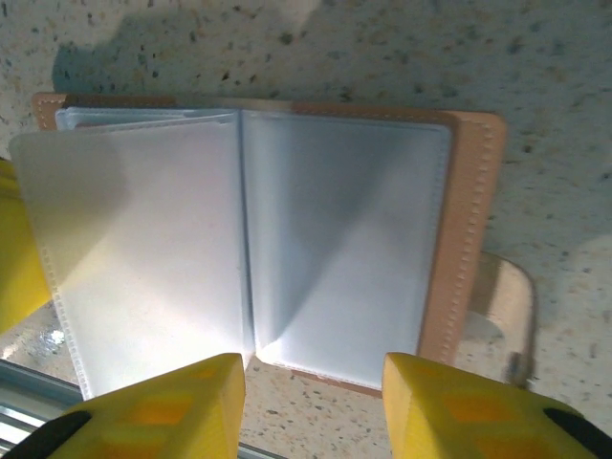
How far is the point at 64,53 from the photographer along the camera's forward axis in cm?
13.1

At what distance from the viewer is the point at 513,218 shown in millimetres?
114

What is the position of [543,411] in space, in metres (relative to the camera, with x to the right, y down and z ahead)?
(0.040, 0.030, 0.062)

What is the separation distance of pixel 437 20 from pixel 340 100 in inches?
1.30

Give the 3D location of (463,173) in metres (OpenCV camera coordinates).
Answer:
(0.042, -0.016, 0.101)

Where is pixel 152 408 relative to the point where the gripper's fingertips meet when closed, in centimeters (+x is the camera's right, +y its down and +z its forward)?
(-3.1, -0.1, -2.2)

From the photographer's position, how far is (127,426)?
0.061 meters

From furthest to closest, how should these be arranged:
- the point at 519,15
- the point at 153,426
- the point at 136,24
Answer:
the point at 136,24, the point at 519,15, the point at 153,426

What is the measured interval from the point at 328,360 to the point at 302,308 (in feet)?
0.078

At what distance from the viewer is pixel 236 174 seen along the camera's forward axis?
120mm

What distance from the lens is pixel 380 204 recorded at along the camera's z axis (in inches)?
4.38

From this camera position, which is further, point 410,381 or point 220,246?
point 220,246

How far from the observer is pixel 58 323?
0.194 metres

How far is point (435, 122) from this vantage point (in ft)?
0.324

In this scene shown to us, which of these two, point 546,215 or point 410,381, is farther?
point 546,215

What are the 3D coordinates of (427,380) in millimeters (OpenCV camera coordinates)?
(24, 29, 74)

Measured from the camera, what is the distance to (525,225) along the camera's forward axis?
4.48 inches

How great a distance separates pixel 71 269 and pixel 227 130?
0.058 meters

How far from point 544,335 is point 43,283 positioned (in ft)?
0.495

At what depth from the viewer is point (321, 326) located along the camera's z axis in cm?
13.4

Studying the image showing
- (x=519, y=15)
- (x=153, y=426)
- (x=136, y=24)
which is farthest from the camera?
(x=136, y=24)

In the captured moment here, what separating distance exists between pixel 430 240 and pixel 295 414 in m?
0.112

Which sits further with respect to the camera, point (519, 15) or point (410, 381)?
point (519, 15)

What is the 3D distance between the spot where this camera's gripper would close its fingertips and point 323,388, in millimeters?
78

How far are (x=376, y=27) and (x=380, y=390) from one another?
124 mm

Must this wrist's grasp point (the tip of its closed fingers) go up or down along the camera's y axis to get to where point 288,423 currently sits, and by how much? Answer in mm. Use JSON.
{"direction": "down", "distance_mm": 56}

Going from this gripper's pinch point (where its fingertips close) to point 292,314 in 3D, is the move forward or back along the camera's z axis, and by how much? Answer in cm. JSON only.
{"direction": "forward", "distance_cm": 4.2}
